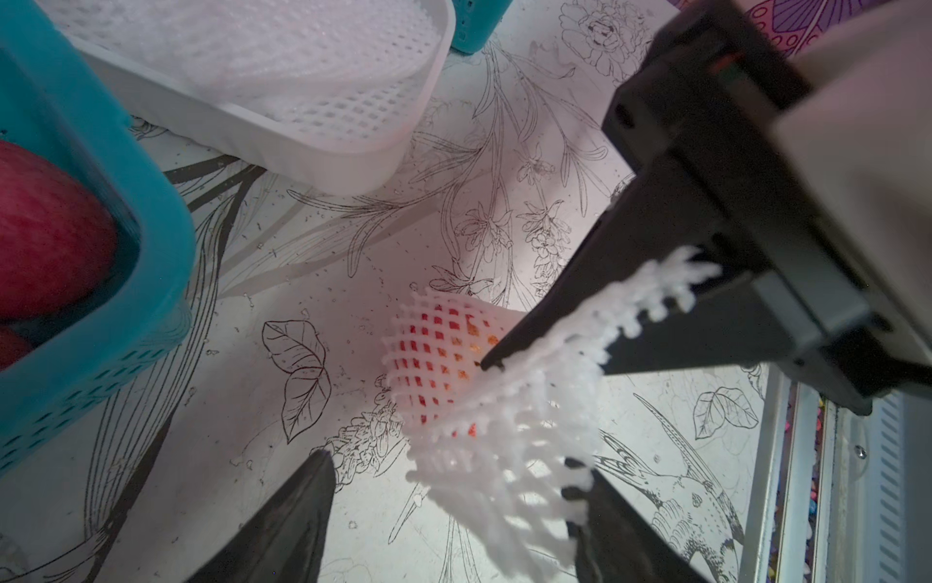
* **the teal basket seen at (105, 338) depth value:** 4 inches.
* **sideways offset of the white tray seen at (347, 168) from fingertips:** Left by 2 inches.
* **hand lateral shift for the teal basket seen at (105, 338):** Left by 4 inches.
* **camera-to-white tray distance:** 7 inches.
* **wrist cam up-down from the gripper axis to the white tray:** Up by 2 inches.
